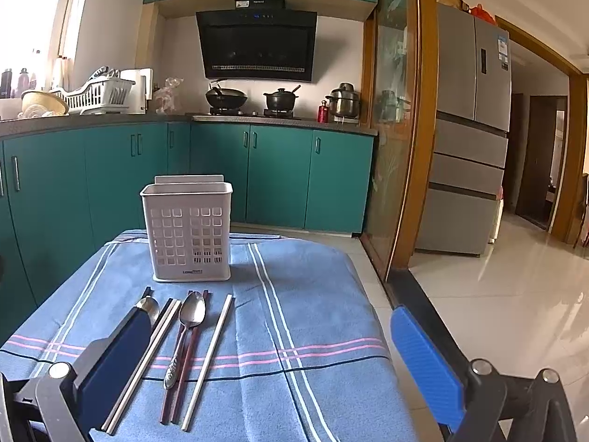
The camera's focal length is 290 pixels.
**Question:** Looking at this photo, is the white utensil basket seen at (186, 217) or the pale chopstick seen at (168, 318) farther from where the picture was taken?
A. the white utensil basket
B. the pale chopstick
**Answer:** A

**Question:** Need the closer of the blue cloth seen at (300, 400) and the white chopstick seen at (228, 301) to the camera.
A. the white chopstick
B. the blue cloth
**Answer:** B

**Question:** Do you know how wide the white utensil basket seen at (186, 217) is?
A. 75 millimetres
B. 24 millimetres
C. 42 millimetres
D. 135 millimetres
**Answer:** D

